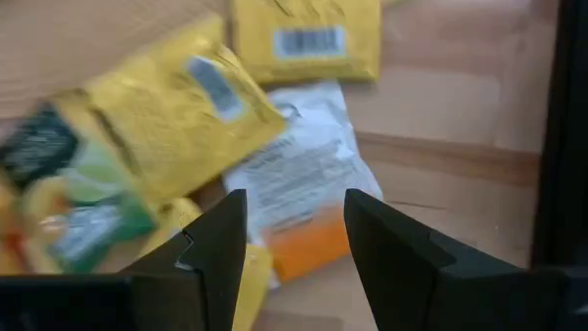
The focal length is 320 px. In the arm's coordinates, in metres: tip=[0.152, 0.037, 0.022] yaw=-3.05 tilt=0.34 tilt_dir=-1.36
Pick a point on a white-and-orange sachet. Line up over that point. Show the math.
White-and-orange sachet: at (302, 189)
Spot straight below the gripper: (298, 190)
Gap right in the picture ≈ 0.002 m
Gap up in the picture ≈ 0.001 m
Picture right, in the arm's axes = (cos(yaw), sin(yaw)) = (cos(-3.05), sin(-3.05)) = (-0.996, -0.091)
Picture up, in the arm's axes = (-sin(yaw), cos(yaw)) = (0.091, -0.996)
Move = gap right × picture right + gap up × picture up = 0.002 × (-0.996, -0.091) + 0.001 × (0.091, -0.996) = (-0.002, -0.001) m
New position = tip + move = (0.152, 0.037) + (-0.002, -0.001) = (0.150, 0.036) m
Length of the move = √((-0.002)² + (-0.001)²) = 0.002 m
Lined up to begin with (within 0.02 m)? 0.002 < 0.02, so yes
